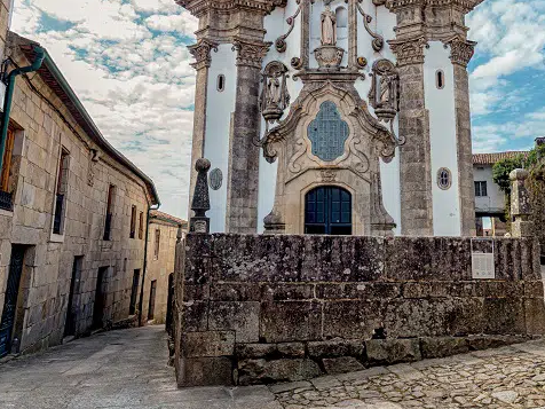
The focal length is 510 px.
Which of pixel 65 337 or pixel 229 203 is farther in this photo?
pixel 229 203

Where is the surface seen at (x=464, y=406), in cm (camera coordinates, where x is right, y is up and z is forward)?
(157, -160, 416)

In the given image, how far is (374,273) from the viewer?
574 centimetres

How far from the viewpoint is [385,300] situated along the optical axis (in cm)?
572

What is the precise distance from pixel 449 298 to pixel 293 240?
1.92m

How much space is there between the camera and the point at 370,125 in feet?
44.4

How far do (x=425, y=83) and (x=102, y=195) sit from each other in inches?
354

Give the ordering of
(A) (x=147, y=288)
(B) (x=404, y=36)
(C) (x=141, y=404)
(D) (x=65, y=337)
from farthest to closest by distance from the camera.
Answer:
(A) (x=147, y=288) > (B) (x=404, y=36) > (D) (x=65, y=337) > (C) (x=141, y=404)

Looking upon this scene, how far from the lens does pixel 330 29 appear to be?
1407 centimetres

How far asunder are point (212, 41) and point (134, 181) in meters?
5.21

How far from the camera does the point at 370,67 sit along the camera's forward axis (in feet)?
45.7

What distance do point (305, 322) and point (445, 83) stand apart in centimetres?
1025

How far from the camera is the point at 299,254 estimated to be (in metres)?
5.67

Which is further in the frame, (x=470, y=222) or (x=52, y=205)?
(x=470, y=222)

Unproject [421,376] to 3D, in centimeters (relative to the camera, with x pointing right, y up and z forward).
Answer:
(149, -166, 507)

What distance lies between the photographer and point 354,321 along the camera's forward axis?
18.6ft

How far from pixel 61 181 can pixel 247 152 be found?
5.28 m

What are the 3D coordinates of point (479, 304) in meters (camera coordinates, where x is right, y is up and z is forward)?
(2.43, -1.13, 5.84)

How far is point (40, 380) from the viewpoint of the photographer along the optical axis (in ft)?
20.3

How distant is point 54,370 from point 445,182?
9.94 metres

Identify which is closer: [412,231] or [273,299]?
[273,299]

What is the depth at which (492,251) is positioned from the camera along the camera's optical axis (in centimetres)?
594

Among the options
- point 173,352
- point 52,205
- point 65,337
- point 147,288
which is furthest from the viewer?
point 147,288
